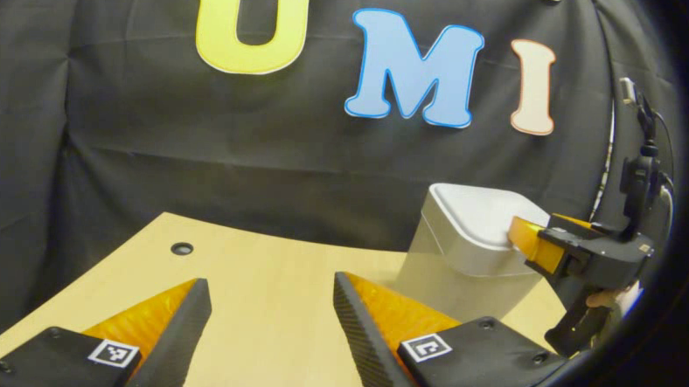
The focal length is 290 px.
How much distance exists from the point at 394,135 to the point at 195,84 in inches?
21.49

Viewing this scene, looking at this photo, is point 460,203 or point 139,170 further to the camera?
point 139,170

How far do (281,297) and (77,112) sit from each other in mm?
916

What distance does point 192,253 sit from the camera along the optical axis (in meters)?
0.592

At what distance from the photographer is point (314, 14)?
22.43 inches

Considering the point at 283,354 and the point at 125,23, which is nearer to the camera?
the point at 283,354

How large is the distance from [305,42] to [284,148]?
1.044ft

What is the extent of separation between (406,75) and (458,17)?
0.874 feet

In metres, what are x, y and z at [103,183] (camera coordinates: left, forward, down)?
(0.772, 0.664, -0.011)

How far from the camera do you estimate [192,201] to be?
72.5cm

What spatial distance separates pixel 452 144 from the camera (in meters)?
0.682

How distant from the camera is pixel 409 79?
638mm

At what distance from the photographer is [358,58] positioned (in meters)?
0.620

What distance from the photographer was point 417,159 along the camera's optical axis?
706mm

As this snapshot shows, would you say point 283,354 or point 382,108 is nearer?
point 283,354

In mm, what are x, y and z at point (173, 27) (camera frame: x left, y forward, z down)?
(443, 533, -521)

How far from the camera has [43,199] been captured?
1.652ft

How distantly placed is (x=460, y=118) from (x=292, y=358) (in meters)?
0.698

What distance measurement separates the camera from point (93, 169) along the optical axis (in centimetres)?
64.5

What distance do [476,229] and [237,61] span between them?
26.01 inches

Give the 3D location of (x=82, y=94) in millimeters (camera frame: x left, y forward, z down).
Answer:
(825, 548, -346)
